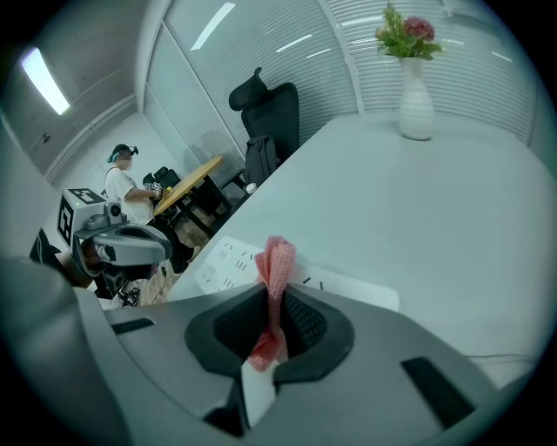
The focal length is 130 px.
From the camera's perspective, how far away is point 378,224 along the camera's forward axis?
0.140 meters

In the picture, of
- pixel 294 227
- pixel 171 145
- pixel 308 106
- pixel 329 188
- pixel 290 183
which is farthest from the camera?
pixel 171 145

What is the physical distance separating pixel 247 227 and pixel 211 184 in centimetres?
135.4

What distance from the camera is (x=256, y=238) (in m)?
0.213

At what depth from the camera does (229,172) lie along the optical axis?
171.8 centimetres

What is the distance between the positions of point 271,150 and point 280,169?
438 millimetres

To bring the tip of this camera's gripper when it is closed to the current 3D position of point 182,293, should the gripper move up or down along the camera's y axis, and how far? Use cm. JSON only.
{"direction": "down", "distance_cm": 8.2}

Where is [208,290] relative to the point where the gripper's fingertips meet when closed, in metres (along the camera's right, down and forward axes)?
(-0.081, 0.039, 0.041)

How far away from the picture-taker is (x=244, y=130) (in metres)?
1.042

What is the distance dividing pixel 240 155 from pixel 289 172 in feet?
4.033

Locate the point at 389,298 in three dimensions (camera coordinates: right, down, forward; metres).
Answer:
(0.090, 0.062, 0.076)

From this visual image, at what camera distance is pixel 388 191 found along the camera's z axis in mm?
162

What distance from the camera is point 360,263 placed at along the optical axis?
122 millimetres

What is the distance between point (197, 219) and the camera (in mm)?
1469

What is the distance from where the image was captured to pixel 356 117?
19.27 inches

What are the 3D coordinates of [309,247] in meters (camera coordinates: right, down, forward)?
(0.042, 0.036, 0.162)

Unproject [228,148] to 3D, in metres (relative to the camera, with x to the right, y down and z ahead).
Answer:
(-0.537, -0.805, 1.335)

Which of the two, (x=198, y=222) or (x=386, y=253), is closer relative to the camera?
(x=386, y=253)

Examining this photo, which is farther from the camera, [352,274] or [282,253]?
[352,274]

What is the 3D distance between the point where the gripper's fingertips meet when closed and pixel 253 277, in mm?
33

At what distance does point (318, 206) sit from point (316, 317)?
0.168 meters

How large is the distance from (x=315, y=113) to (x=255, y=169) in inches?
20.62

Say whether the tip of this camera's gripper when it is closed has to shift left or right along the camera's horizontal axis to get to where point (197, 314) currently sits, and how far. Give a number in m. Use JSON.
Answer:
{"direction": "left", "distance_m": 0.032}

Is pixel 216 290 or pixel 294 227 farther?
pixel 294 227

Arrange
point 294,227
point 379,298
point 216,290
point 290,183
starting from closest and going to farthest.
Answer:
point 379,298 → point 216,290 → point 294,227 → point 290,183

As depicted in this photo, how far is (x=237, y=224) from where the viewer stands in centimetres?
26.3
